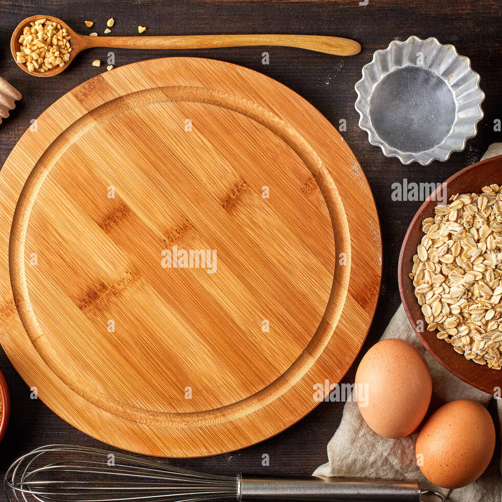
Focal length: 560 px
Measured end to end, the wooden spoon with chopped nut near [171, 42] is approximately 21.4 centimetres.
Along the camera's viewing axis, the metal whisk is 34.6 centimetres out.
